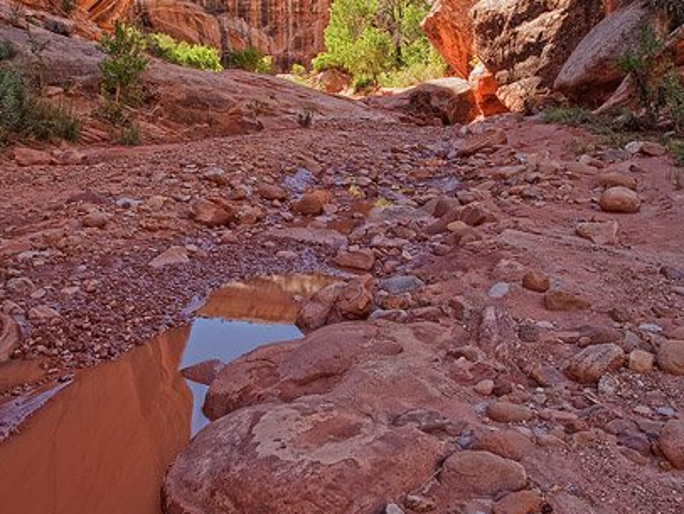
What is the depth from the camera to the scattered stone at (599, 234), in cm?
360.0
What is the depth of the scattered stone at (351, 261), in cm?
380.5
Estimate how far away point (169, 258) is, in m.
3.729
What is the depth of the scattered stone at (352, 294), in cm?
296.5
